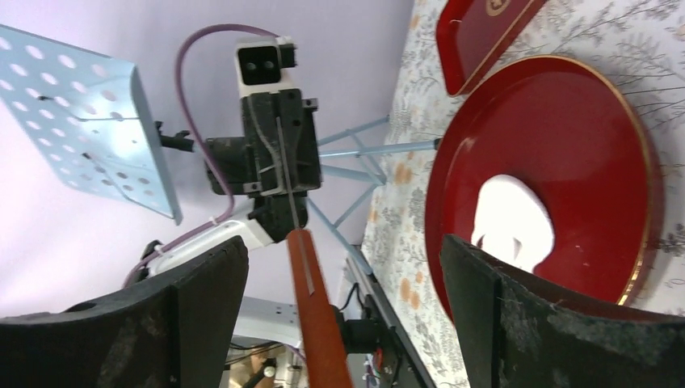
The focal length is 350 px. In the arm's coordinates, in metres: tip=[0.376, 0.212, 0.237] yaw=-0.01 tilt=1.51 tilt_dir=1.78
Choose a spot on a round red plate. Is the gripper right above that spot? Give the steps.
Round red plate: at (545, 127)
Spot straight below the gripper: right of the image
Error right in the image ≈ -0.072 m
Error up in the image ≈ 0.163 m
Image right, in the arm's axes = (cos(yaw), sin(yaw)) = (cos(-0.01), sin(-0.01)) = (1.000, -0.010)
Image up, in the arm's axes = (-sin(yaw), cos(yaw)) = (0.010, 1.000)
Move = error right × image right + error up × image up = -0.072 × (1.000, -0.010) + 0.163 × (0.010, 1.000) = (-0.070, 0.164) m
Target = tip + move = (0.376, 0.212) + (-0.070, 0.164) = (0.306, 0.376) m
Length of the move = √((-0.070)² + 0.164²) = 0.178 m
Lined up (within 0.02 m)? 0.178 ≥ 0.02, so no
